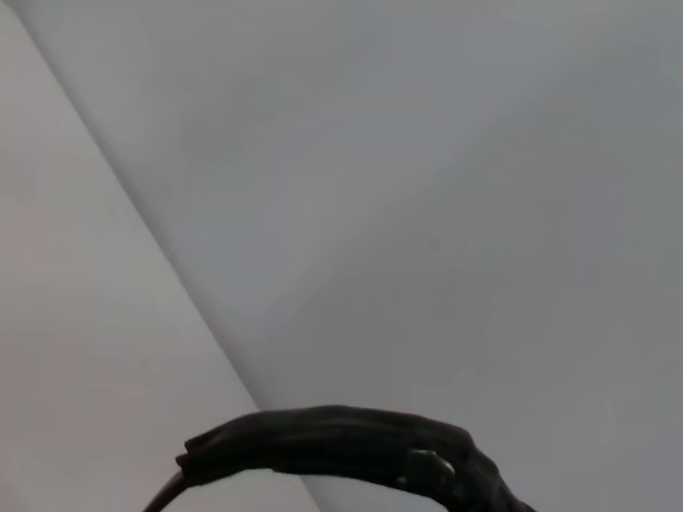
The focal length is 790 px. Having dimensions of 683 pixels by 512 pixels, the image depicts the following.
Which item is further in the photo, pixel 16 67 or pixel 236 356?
pixel 16 67

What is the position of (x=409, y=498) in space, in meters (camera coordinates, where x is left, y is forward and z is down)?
(-0.041, 0.477, 0.144)

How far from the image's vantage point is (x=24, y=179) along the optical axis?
20.12 inches

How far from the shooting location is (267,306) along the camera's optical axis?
544 millimetres

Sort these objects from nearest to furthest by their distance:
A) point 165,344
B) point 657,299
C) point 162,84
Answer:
point 657,299
point 165,344
point 162,84

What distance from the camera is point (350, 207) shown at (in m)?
0.52

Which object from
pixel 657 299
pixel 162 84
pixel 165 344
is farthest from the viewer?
pixel 162 84

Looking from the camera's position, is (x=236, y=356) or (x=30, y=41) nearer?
(x=236, y=356)

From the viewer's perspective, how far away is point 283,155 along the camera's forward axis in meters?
0.56

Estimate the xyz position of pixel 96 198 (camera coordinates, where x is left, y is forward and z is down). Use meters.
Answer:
(0.171, 0.564, -0.041)

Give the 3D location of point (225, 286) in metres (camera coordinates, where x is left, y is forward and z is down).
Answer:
(0.081, 0.562, 0.021)

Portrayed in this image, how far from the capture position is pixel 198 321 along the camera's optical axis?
1.786 feet

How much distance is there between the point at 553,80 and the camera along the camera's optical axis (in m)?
0.47

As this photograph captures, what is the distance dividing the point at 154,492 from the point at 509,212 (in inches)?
9.84

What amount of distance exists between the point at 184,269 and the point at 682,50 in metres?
0.35

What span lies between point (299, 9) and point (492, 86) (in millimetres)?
161

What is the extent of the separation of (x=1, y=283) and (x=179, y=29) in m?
0.28

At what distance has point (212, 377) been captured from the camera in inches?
19.90

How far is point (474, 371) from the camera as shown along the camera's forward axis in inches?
18.47

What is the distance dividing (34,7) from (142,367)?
1.293 ft

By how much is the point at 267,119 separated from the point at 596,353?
0.906 ft

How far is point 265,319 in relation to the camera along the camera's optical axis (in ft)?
1.78

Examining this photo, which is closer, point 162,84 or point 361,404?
point 361,404
